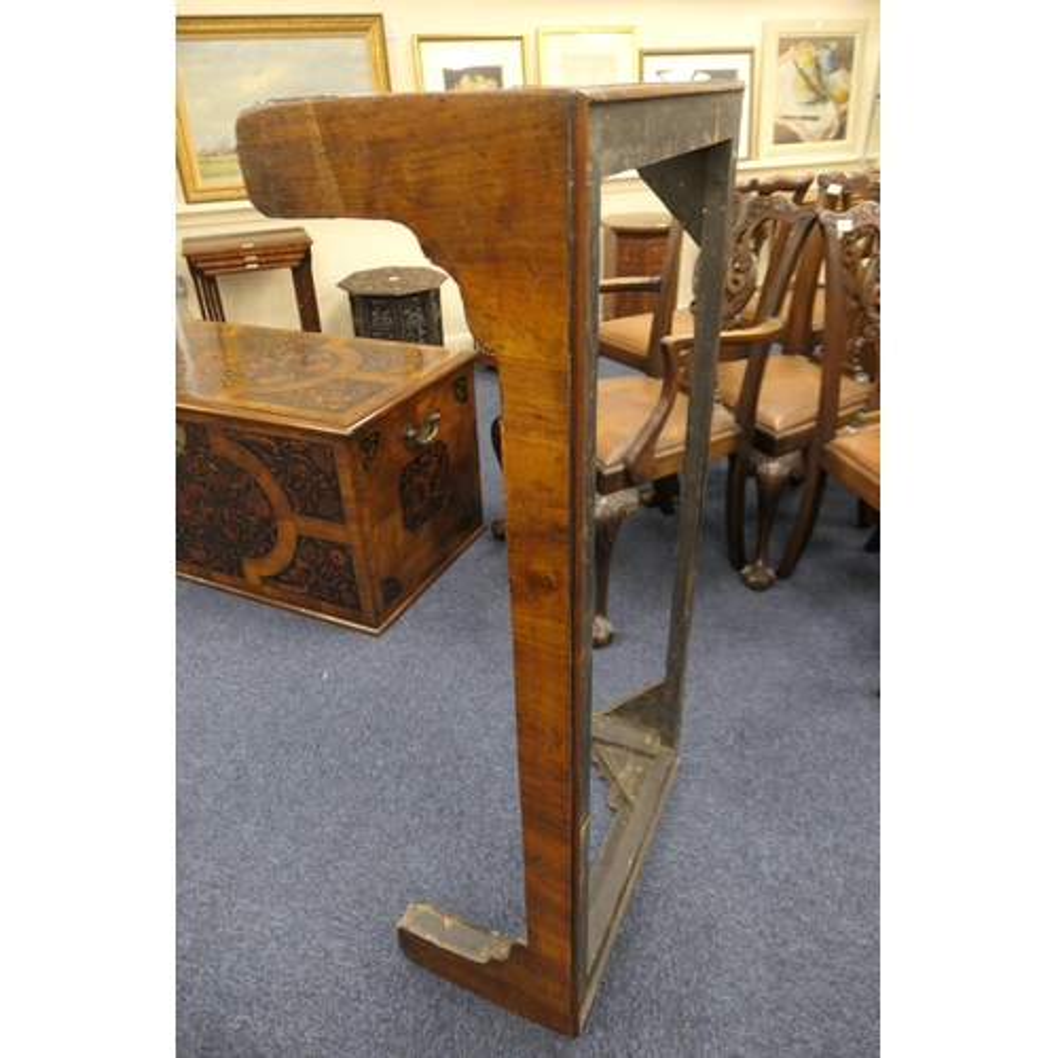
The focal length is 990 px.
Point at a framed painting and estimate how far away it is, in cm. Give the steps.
Pixel: (257, 79)
Edge pixels: (176, 132), (379, 15)
Size in pixels = sqrt((379 - 176)^2 + (132 - 15)^2) = 234 px
Physical size: about 88.0 cm
Depth = focal length * physical size / size in pixels = 990 * 88.0 / 234 = 372.3 cm
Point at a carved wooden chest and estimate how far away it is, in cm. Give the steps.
Pixel: (322, 468)
Edge pixels: (176, 409), (481, 530)
Size in pixels = sqrt((481 - 176)^2 + (530 - 409)^2) = 328 px
Physical size: about 76.2 cm
Depth = focal length * physical size / size in pixels = 990 * 76.2 / 328 = 230.0 cm
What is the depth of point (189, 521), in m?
2.405
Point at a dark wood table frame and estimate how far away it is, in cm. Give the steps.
Pixel: (542, 345)
Edge pixels: (508, 92), (576, 1031)
Size in pixels = sqrt((576 - 508)^2 + (1031 - 92)^2) = 941 px
Physical size: about 110.2 cm
Depth = focal length * physical size / size in pixels = 990 * 110.2 / 941 = 115.9 cm
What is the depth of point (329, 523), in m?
2.210
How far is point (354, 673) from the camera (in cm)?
222.5
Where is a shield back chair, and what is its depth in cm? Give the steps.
Pixel: (665, 400)
Edge pixels: (593, 642), (788, 202)
Size in pixels = sqrt((788 - 593)^2 + (642 - 202)^2) = 481 px
Physical size: about 106.2 cm
Depth = focal length * physical size / size in pixels = 990 * 106.2 / 481 = 218.6 cm
